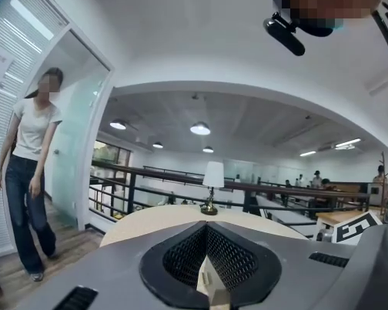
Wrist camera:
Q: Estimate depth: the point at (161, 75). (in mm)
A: 1385 mm
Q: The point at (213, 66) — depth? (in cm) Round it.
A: 130 cm
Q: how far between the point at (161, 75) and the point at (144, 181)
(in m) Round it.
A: 6.23 m
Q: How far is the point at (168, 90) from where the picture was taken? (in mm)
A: 1516 mm
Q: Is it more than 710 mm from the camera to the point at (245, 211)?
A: Yes
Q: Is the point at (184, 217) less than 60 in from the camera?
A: Yes
